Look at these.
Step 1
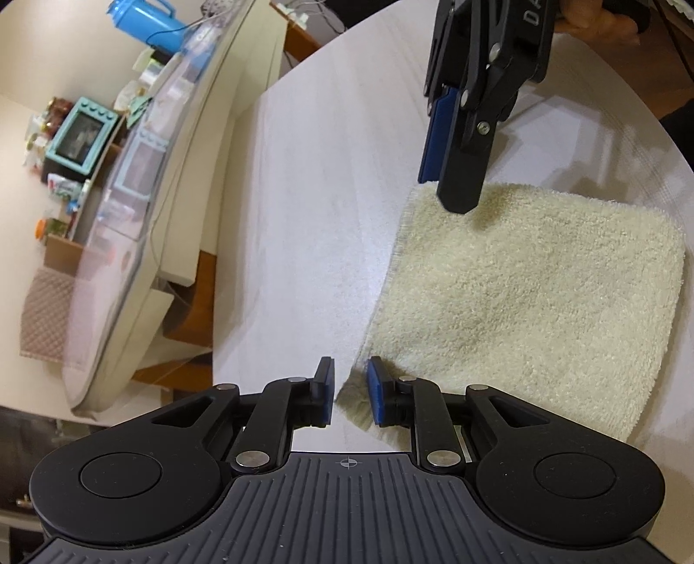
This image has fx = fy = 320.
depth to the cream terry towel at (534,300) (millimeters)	124
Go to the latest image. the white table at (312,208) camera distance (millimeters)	246
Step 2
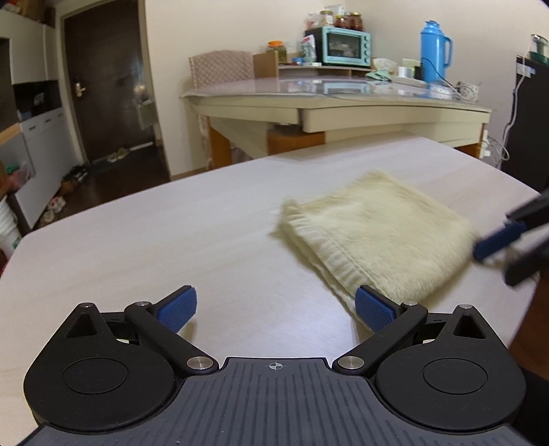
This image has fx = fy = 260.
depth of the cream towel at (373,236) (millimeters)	188
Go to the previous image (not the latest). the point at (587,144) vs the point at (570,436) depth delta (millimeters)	73
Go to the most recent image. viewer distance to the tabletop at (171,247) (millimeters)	221
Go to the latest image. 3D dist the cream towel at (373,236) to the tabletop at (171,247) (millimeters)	173
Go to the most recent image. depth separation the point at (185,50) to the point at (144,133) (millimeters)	1415
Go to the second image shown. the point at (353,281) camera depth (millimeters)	161
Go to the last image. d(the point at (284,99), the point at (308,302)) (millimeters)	340
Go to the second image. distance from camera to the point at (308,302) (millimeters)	164
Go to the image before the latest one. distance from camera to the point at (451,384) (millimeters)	140
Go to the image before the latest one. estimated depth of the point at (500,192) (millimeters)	143
